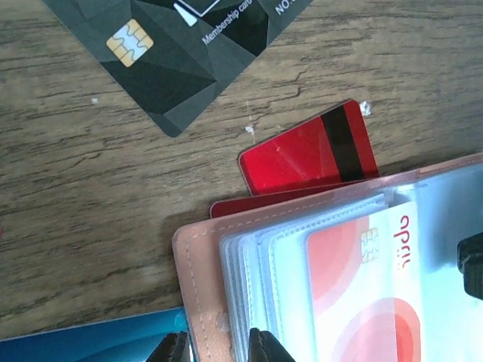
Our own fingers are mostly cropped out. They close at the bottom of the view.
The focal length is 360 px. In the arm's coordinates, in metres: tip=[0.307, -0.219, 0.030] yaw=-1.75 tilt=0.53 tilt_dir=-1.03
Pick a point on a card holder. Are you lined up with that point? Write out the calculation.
Card holder: at (197, 251)
Where the gripper would land: (194, 327)
Offset right in the image ≈ 0.001 m
Offset up in the image ≈ 0.025 m
Image right, in the arm's axes = (cos(yaw), sin(yaw)) = (cos(-1.75), sin(-1.75)) = (-0.178, -0.984)
Image up, in the arm's axes = (-sin(yaw), cos(yaw)) = (0.984, -0.178)
Move = offset right × image right + offset up × image up = 0.001 × (-0.178, -0.984) + 0.025 × (0.984, -0.178) = (0.024, -0.005) m
New position = tip + move = (0.307, -0.219) + (0.024, -0.005) = (0.331, -0.224) m
Length of the move = √(0.024² + (-0.005)²) = 0.025 m
Lined up (within 0.02 m)? 0.025 ≥ 0.02, so no
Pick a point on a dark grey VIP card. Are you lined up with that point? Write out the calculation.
Dark grey VIP card: at (174, 52)
Where the gripper would land: (194, 327)
Offset right in the image ≈ -0.005 m
Offset up in the image ≈ 0.083 m
Image right, in the arm's axes = (cos(yaw), sin(yaw)) = (cos(-1.75), sin(-1.75)) = (-0.178, -0.984)
Image up, in the arm's axes = (-sin(yaw), cos(yaw)) = (0.984, -0.178)
Move = offset right × image right + offset up × image up = -0.005 × (-0.178, -0.984) + 0.083 × (0.984, -0.178) = (0.083, -0.010) m
New position = tip + move = (0.307, -0.219) + (0.083, -0.010) = (0.390, -0.229) m
Length of the move = √(0.083² + (-0.010)²) = 0.084 m
Lined up (within 0.02 m)? 0.084 ≥ 0.02, so no
